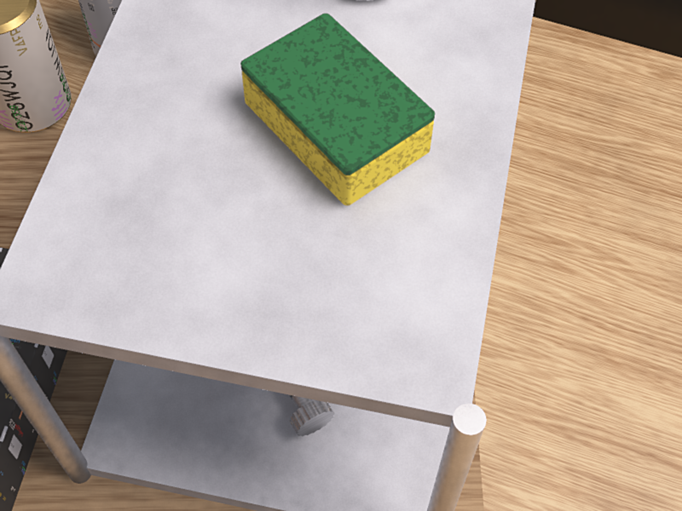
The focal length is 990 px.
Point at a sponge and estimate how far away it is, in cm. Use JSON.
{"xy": [338, 107], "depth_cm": 50.6}
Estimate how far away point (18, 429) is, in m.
0.65
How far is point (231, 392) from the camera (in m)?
0.69
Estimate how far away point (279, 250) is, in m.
0.50
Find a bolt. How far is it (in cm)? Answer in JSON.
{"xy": [309, 415], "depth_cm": 65.3}
